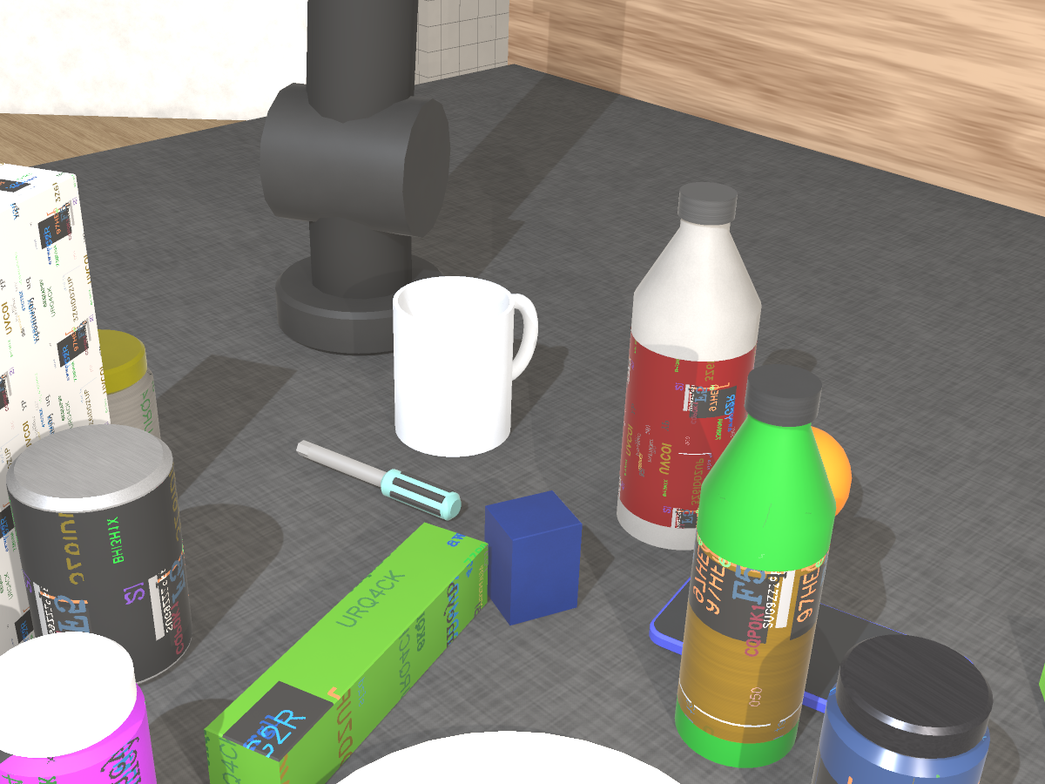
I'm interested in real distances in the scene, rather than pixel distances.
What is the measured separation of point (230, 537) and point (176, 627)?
0.112 metres

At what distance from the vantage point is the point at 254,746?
532 millimetres

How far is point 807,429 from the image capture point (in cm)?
52.5

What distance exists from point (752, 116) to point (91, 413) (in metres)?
0.985

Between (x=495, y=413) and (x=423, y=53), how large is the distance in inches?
76.00

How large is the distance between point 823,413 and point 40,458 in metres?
0.519

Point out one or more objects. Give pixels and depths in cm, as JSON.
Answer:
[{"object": "screwdriver", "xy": [391, 483], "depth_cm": 76.1}, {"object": "bottle", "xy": [757, 577], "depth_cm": 53.5}]

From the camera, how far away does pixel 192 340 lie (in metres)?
0.952

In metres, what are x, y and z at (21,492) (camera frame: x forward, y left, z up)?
(0.571, 0.223, -0.045)

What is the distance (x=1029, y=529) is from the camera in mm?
765

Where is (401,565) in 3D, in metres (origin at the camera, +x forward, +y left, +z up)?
(0.646, 0.061, -0.088)

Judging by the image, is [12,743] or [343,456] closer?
[12,743]

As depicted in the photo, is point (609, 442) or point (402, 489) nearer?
point (402, 489)

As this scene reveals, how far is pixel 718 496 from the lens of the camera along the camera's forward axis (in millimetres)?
536

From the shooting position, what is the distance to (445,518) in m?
0.747

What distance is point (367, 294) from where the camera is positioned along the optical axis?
94.0cm

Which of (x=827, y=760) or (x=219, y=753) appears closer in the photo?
(x=827, y=760)

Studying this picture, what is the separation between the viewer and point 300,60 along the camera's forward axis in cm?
355.6
